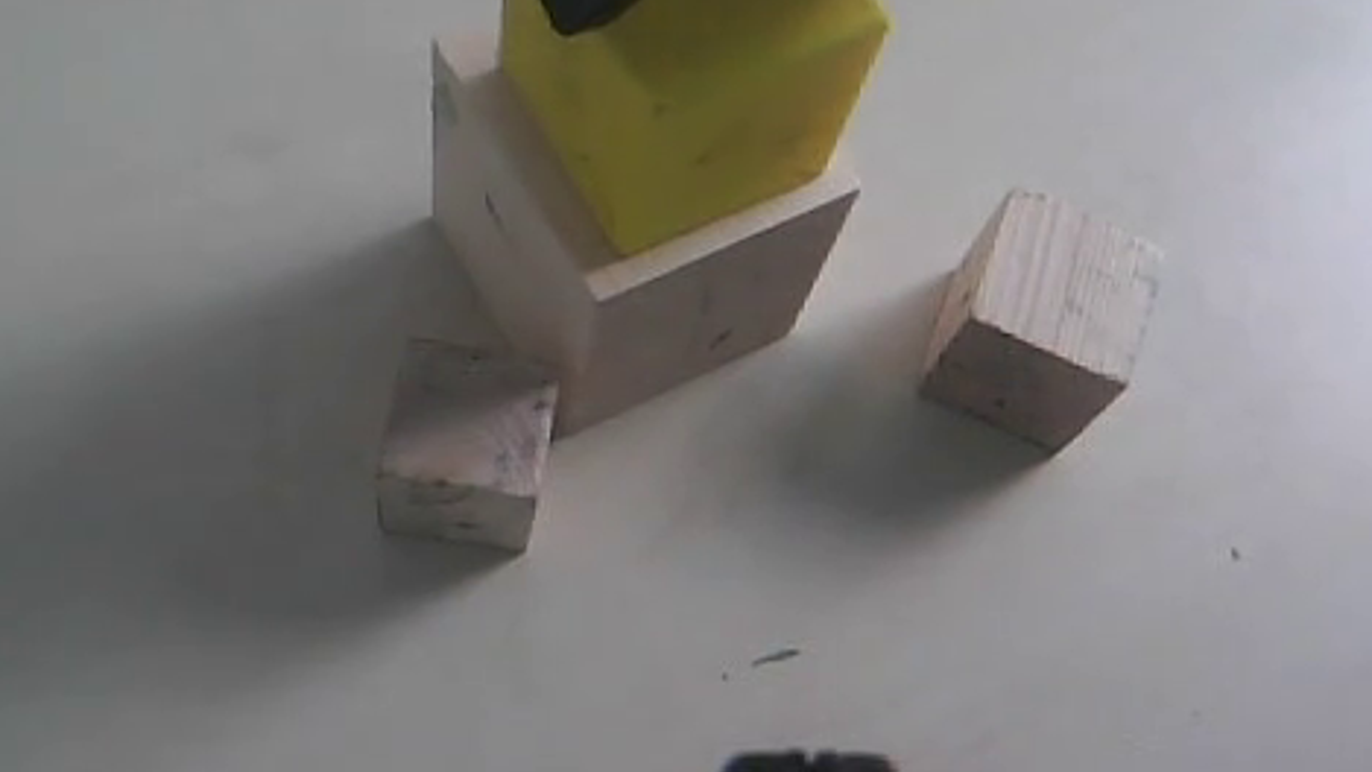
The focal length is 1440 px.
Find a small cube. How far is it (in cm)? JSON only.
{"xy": [472, 410], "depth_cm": 35.9}
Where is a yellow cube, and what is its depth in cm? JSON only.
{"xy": [706, 103], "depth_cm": 29.8}
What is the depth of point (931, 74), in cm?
48.8
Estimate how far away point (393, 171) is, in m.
0.425
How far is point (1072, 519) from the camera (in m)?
0.434
